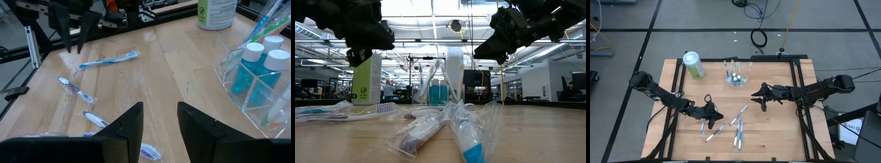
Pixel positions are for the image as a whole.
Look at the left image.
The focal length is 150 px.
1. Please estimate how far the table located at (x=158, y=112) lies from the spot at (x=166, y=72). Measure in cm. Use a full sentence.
The vector from the table located at (x=158, y=112) to the spot at (x=166, y=72) has a length of 11.6 cm.
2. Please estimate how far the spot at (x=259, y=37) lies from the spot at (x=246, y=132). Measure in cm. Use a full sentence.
The vector from the spot at (x=259, y=37) to the spot at (x=246, y=132) has a length of 14.9 cm.
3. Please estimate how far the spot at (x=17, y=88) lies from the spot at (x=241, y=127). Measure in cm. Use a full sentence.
The vector from the spot at (x=17, y=88) to the spot at (x=241, y=127) has a length of 55.1 cm.
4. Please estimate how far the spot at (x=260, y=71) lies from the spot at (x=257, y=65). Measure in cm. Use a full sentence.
The vector from the spot at (x=260, y=71) to the spot at (x=257, y=65) has a length of 1.0 cm.
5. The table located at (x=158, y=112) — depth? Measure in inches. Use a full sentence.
The distance from the camera to the table located at (x=158, y=112) is 10.9 in.
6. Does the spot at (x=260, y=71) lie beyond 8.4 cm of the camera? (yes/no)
yes
